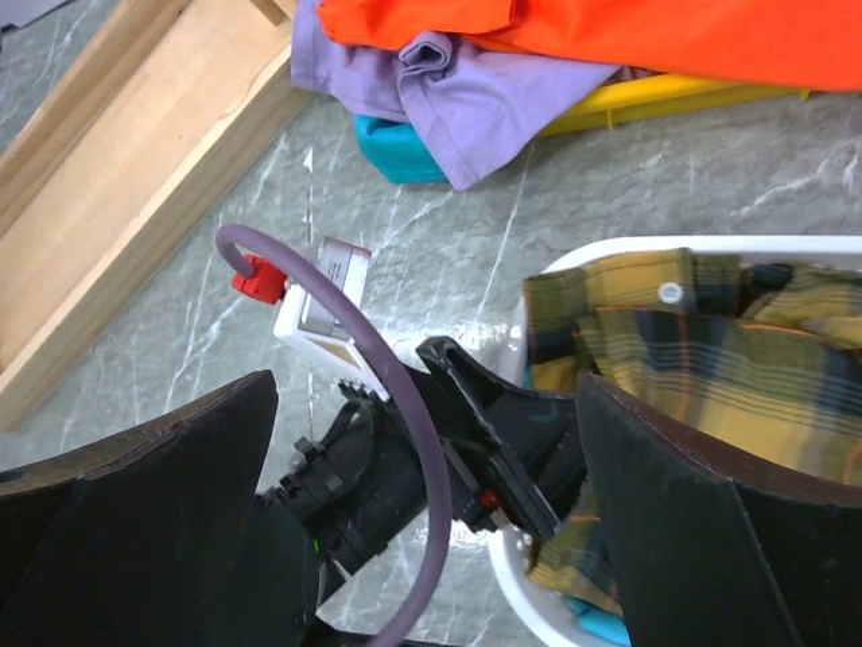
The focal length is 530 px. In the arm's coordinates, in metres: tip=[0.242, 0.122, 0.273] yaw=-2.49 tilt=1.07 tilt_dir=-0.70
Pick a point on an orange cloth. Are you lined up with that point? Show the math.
Orange cloth: pixel (800, 43)
Where the gripper would land, going straight down: (573, 397)
Error right in the image ≈ 0.145 m
Error up in the image ≈ 0.197 m
Image right, in the arm's axes = (cos(yaw), sin(yaw)) = (cos(-2.49), sin(-2.49)) = (-0.795, -0.606)
Image up, in the arm's axes = (-sin(yaw), cos(yaw)) = (0.606, -0.795)
Move = error right × image right + error up × image up = 0.145 × (-0.795, -0.606) + 0.197 × (0.606, -0.795) = (0.004, -0.244) m
Goal = tip + move = (0.242, 0.122) + (0.004, -0.244) = (0.246, -0.122) m
Distance to move = √(0.004² + (-0.244)²) = 0.244 m
Lined up (within 0.02 m)? 0.244 ≥ 0.02, so no
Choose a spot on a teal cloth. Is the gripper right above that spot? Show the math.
Teal cloth: pixel (391, 144)
Where the gripper would land, going straight down: (573, 397)
Error right in the image ≈ -0.117 m
Error up in the image ≈ 0.188 m
Image right, in the arm's axes = (cos(yaw), sin(yaw)) = (cos(-2.49), sin(-2.49)) = (-0.795, -0.606)
Image up, in the arm's axes = (-sin(yaw), cos(yaw)) = (0.606, -0.795)
Move = error right × image right + error up × image up = -0.117 × (-0.795, -0.606) + 0.188 × (0.606, -0.795) = (0.207, -0.079) m
Goal = tip + move = (0.242, 0.122) + (0.207, -0.079) = (0.449, 0.043) m
Distance to move = √(0.207² + (-0.079)²) = 0.222 m
Lined up (within 0.02 m)? 0.222 ≥ 0.02, so no
